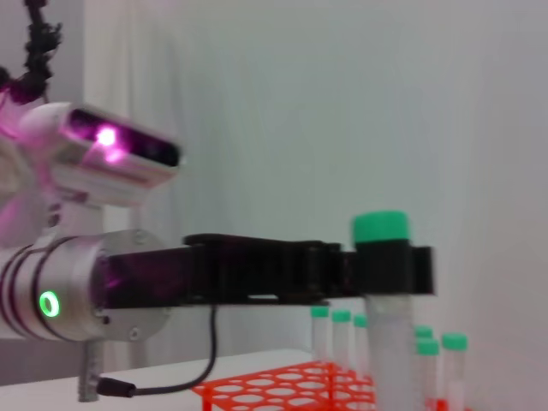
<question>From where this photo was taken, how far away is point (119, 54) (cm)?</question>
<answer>108.6 centimeters from the camera.</answer>
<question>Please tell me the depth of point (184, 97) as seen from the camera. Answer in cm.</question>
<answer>Maybe 97.6 centimeters.</answer>
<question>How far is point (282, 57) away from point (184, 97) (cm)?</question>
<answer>About 26.1 centimeters, straight-line.</answer>
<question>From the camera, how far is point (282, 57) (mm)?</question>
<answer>Around 792 millimeters.</answer>
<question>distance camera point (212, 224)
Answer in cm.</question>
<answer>Roughly 91.4 centimeters.</answer>
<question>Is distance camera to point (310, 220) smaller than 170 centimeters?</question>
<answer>yes</answer>
